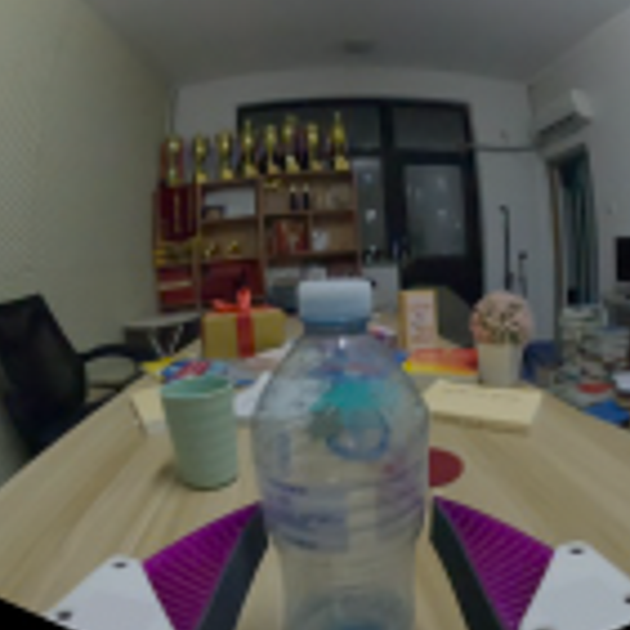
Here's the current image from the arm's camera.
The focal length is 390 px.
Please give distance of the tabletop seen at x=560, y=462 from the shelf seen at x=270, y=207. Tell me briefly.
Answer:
About 336 centimetres apart.
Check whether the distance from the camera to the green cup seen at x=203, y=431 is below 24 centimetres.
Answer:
No
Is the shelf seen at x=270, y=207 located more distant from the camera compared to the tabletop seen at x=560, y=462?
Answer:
Yes
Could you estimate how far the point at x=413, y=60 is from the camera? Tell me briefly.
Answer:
Somewhere near 320 centimetres.
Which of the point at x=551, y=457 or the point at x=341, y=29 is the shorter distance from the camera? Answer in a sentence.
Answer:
That would be the point at x=551, y=457.
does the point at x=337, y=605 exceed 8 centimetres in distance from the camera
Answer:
Yes
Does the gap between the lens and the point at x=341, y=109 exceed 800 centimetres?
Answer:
No
